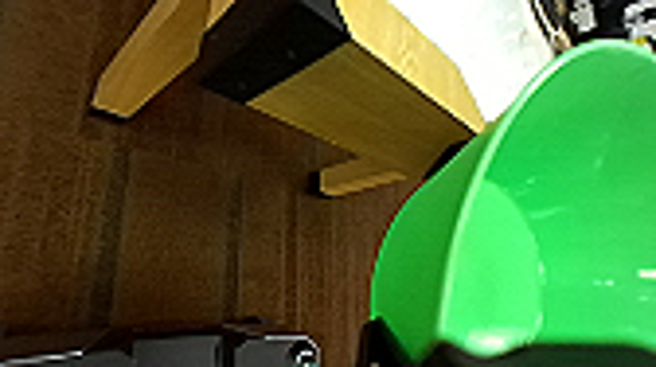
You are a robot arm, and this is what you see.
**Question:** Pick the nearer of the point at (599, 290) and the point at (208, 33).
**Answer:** The point at (599, 290), I think.

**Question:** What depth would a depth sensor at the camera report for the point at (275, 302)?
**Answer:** Roughly 111.9 cm.

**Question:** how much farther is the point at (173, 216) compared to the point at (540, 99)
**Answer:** The point at (173, 216) is farther by 79.8 cm.

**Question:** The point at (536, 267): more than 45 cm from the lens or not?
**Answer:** No.

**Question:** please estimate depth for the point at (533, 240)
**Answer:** 19.5 cm or so.

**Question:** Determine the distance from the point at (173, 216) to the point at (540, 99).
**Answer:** It's about 94.6 cm.

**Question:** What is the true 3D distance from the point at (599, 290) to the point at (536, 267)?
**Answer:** It comes to 2.9 cm.

